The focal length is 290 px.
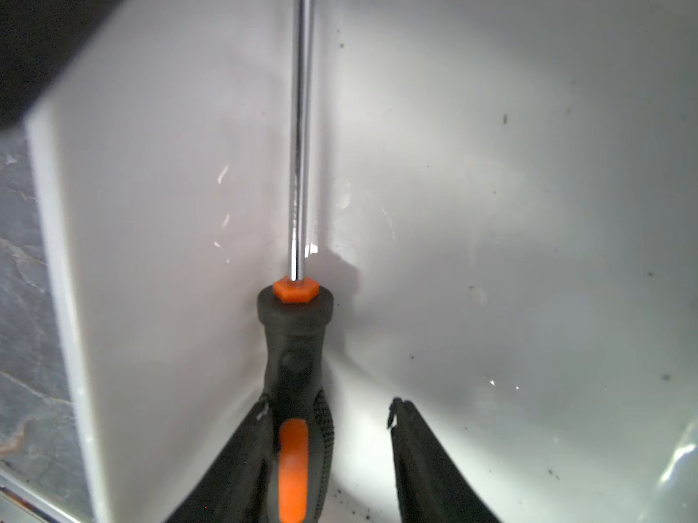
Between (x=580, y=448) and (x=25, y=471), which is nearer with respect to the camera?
(x=580, y=448)

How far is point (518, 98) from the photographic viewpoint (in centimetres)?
8.5

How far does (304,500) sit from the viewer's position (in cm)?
9.8

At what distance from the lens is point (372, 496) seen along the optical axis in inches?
5.11

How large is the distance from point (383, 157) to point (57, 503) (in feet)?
0.866

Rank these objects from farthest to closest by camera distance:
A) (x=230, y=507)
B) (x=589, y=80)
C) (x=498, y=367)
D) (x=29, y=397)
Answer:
(x=29, y=397) > (x=498, y=367) > (x=589, y=80) > (x=230, y=507)

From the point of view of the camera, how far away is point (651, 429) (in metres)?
0.106

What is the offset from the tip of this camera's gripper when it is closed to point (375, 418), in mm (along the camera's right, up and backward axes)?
(16, -10, -25)

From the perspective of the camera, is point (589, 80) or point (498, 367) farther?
point (498, 367)

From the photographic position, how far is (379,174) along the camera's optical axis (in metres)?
0.093

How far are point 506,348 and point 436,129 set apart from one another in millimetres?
72

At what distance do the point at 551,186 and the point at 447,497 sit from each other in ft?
0.267

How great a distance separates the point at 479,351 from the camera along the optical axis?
4.21 inches

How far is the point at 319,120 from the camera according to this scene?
0.090 metres

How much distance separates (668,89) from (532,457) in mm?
117

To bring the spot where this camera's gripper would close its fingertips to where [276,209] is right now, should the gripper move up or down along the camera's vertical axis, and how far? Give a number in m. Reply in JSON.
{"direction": "up", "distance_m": 0.065}

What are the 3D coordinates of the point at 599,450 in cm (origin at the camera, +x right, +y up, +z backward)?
(8.8, -6.2, -11.1)

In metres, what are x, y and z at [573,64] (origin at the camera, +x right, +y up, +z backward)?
(0.060, 0.050, -0.082)

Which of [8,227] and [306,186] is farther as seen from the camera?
[8,227]

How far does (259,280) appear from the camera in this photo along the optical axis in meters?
0.102

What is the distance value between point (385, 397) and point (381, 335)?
2.5cm

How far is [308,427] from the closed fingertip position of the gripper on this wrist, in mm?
8

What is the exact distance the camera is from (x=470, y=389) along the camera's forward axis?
11.2 cm

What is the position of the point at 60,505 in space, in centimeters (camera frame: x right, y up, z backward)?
(-17.6, -13.8, -16.9)

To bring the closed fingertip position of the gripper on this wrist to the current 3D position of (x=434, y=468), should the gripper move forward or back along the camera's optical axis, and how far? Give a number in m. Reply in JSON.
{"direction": "back", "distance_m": 0.026}

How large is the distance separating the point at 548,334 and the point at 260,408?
0.312ft

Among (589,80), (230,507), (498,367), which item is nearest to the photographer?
(230,507)
